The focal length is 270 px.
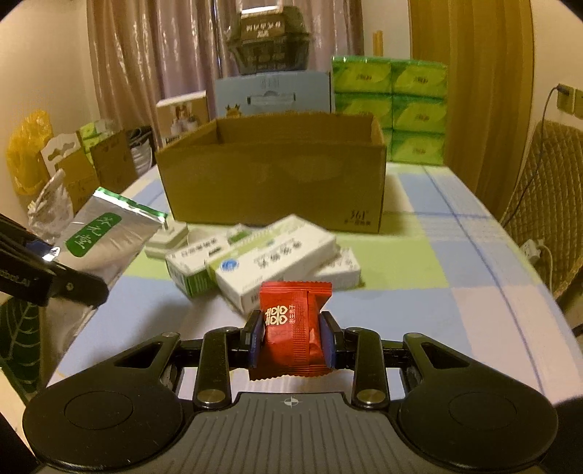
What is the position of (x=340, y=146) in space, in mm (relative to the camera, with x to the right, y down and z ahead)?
(58, -124, 302)

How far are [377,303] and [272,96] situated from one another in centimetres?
51.2

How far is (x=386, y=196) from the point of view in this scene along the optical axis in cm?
45.8

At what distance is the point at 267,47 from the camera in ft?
1.574

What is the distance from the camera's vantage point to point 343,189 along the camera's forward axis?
0.337 meters

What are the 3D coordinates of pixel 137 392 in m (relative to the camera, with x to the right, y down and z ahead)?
(-0.037, 0.034, 0.052)

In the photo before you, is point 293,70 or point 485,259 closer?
point 485,259

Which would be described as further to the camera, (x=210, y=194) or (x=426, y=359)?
(x=210, y=194)

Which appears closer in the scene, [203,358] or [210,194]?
[203,358]

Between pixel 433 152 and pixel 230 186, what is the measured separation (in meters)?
0.476

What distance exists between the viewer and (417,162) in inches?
22.54

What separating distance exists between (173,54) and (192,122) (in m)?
1.158

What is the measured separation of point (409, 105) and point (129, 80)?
1766 millimetres

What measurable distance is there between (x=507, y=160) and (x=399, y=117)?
23.12 inches

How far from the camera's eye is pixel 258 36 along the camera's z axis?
1.512 ft

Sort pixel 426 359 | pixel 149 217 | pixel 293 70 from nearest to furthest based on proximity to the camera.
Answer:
1. pixel 426 359
2. pixel 149 217
3. pixel 293 70

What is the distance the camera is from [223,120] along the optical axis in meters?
0.510

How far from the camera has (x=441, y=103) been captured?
47.3 cm

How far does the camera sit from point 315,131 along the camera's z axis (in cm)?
49.0

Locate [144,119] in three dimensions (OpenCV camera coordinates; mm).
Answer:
(-968, -877, 1461)

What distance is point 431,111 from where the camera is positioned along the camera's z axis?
1.606ft

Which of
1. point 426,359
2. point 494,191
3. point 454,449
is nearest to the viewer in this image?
point 454,449

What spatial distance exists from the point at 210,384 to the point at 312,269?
0.216 m
